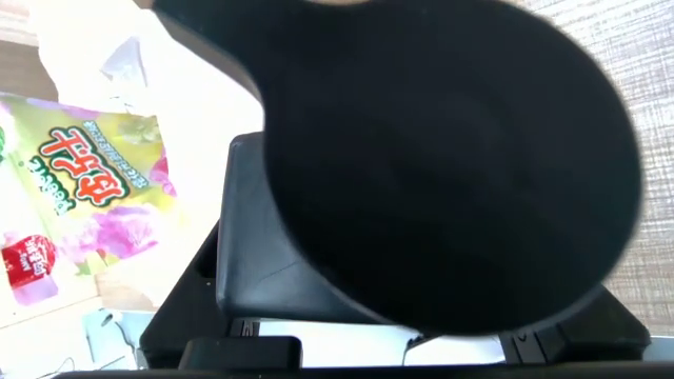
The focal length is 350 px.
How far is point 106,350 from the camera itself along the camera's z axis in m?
1.910

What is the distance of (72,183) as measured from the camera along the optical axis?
26.7cm

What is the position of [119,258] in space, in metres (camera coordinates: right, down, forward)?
(-0.164, 0.053, 0.263)

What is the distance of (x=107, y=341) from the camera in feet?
6.199

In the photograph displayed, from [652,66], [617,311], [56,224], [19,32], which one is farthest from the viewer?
[19,32]

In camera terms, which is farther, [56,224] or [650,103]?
[56,224]

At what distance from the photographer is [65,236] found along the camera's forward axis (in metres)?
0.258

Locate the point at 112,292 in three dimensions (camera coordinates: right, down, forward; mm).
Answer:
(-327, 152, 506)

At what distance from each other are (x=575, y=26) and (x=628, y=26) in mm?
23

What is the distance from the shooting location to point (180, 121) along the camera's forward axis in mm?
256

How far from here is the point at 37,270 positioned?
25.2 centimetres

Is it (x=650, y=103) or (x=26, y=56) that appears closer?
(x=650, y=103)

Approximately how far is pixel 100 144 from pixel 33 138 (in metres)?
0.044

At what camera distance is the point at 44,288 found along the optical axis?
0.251 m

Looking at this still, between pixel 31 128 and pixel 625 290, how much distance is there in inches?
16.62

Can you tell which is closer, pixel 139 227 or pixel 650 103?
pixel 650 103

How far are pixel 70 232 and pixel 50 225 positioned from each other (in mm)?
15

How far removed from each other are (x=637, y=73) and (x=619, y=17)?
3.0 cm

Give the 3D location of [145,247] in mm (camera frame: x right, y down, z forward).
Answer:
(-151, 47, 276)

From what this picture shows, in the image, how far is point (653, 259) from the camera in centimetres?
18.4

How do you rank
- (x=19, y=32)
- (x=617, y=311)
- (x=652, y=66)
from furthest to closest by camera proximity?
(x=19, y=32), (x=652, y=66), (x=617, y=311)

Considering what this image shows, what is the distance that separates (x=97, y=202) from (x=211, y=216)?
0.087 meters

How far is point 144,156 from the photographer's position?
1.004 ft
